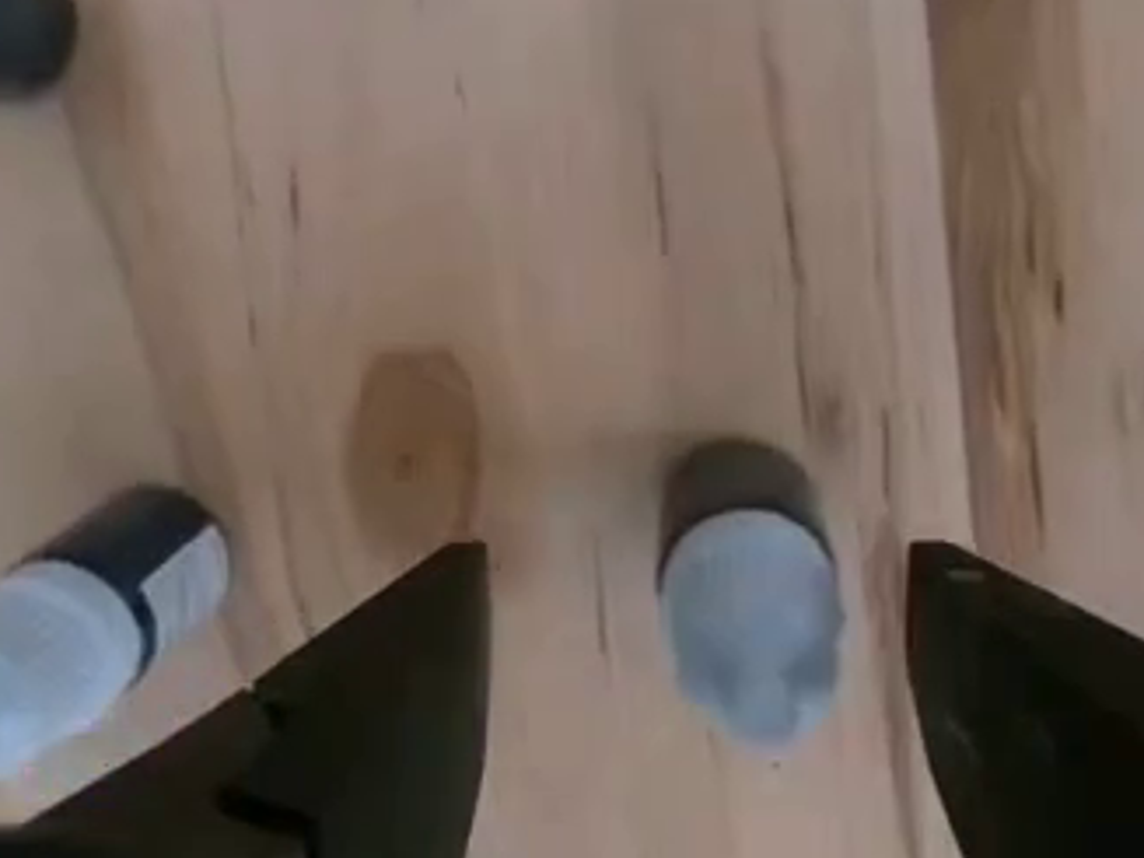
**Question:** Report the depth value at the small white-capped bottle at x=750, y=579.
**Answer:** roughly 10 centimetres

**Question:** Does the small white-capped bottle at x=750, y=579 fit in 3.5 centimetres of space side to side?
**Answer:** yep

